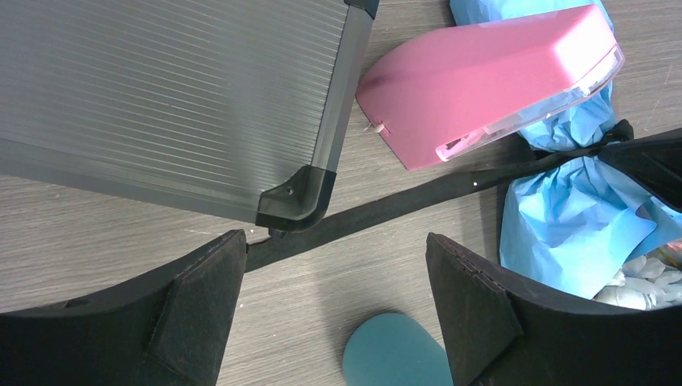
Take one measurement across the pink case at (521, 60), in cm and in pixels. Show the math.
Actual size ≈ 19.8 cm
Opposite edges: (372, 123), (608, 25)
Apparent size = √((608 - 372)² + (123 - 25)²) = 256 px
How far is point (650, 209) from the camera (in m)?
0.33
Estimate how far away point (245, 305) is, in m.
0.34
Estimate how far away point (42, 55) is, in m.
0.19
